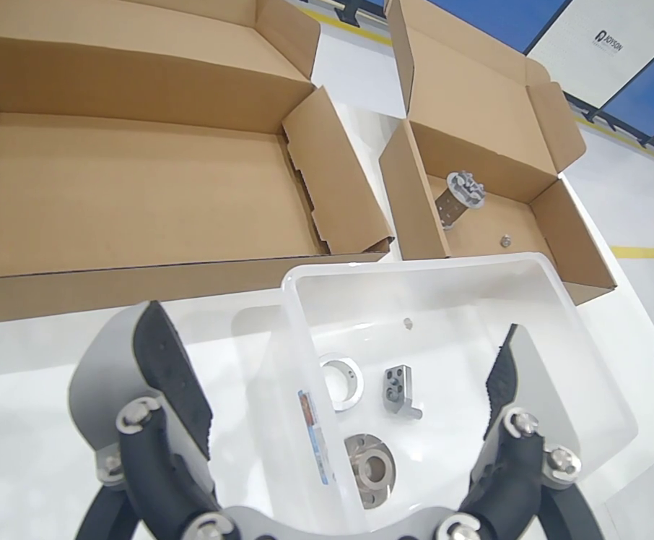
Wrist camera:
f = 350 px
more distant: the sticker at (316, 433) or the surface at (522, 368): The sticker at (316, 433)
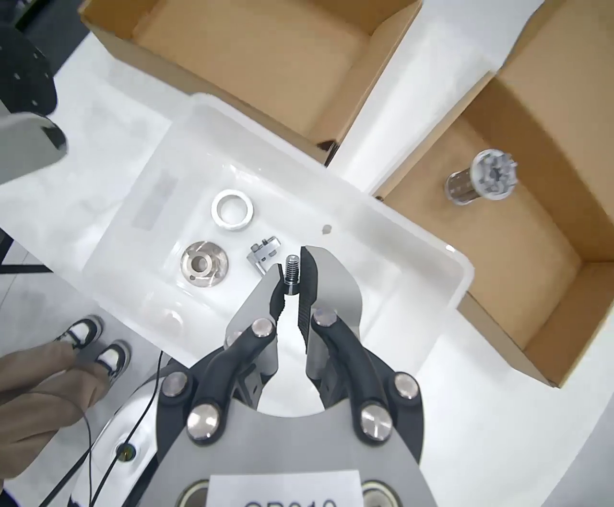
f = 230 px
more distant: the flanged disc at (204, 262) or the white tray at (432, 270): The flanged disc
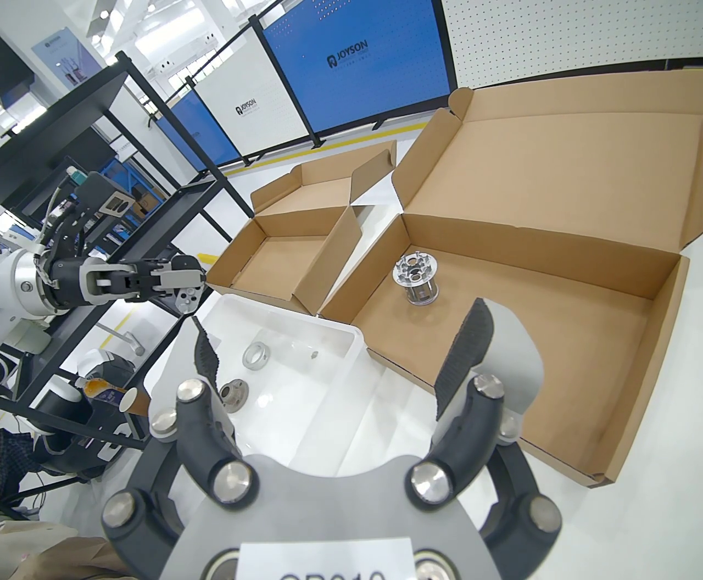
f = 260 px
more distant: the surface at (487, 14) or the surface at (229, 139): The surface at (229, 139)
